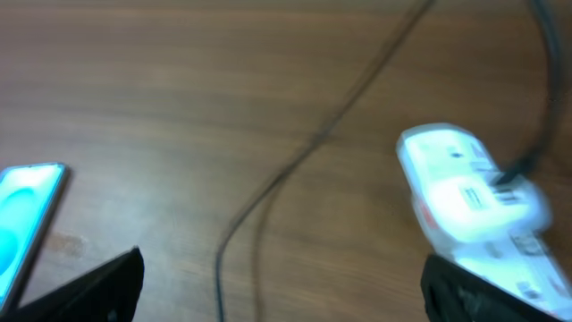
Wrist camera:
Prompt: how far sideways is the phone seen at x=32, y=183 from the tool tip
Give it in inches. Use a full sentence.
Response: Seen from the wrist camera, the phone seen at x=32, y=183 is offset from the fingertips by 9.9 inches to the left.

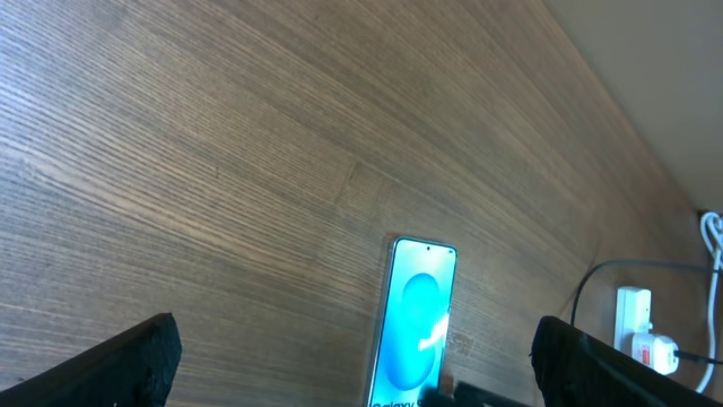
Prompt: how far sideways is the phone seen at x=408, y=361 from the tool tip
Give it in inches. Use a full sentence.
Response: Seen from the wrist camera, the phone seen at x=408, y=361 is offset from the fingertips by 1.5 inches to the right.

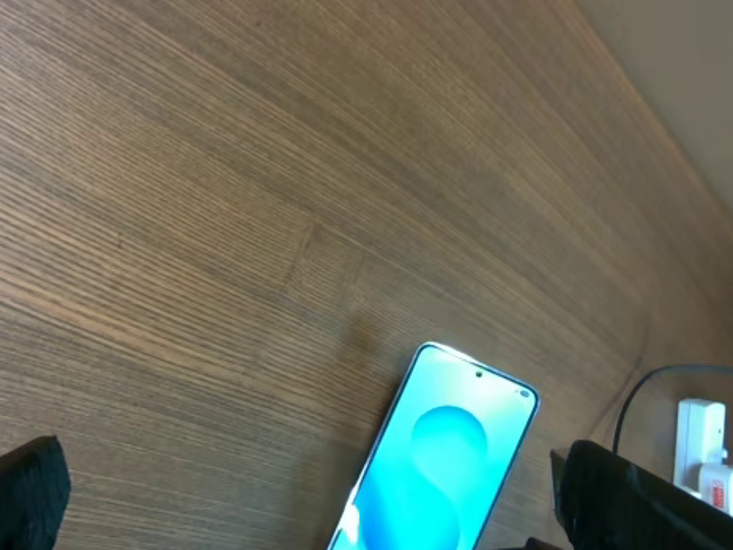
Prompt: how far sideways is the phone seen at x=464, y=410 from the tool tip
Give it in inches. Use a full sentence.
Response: Seen from the wrist camera, the phone seen at x=464, y=410 is offset from the fingertips by 3.0 inches to the right.

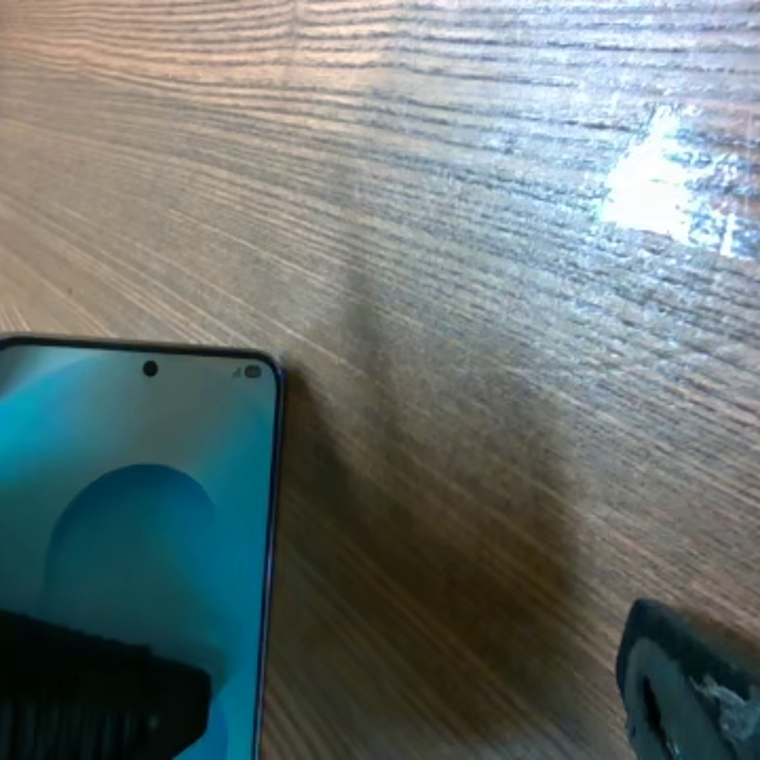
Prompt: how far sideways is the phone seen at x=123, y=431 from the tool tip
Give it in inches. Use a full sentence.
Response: Seen from the wrist camera, the phone seen at x=123, y=431 is offset from the fingertips by 1.4 inches to the left.

